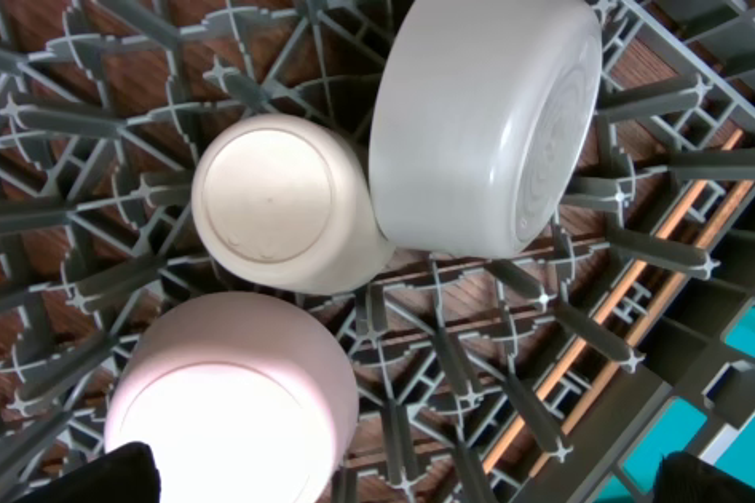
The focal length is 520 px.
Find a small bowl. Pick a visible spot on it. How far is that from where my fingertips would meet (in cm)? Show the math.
Where the fingertips would meet: pixel (403, 471), depth ≈ 9.5 cm
Small bowl: pixel (281, 200), depth ≈ 17.3 cm
Ahead = object depth - fingertip depth = 17.3 - 9.5 = 7.8 cm
Right of the fingertips ≈ -4.1 cm
Down from the fingertips ≈ -6.3 cm
Straight-line distance = √(ahead² + right² + down²) = √(7.8² + (-4.1)² + (-6.3)²) = 10.8 cm
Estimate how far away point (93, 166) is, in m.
0.265
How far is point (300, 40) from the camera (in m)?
0.264
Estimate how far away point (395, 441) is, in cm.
27.2
